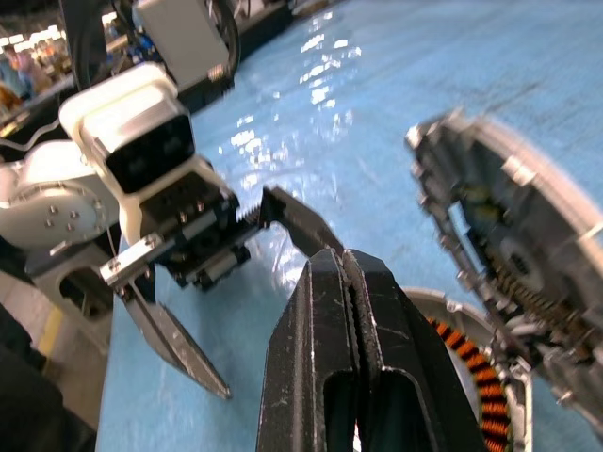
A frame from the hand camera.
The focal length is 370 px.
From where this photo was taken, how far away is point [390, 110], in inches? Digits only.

13.7

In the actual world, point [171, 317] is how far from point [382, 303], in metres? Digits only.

0.120

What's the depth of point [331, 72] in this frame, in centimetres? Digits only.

48.1

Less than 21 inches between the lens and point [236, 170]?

yes

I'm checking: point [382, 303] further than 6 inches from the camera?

no

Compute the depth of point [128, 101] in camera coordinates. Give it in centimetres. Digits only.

16.2

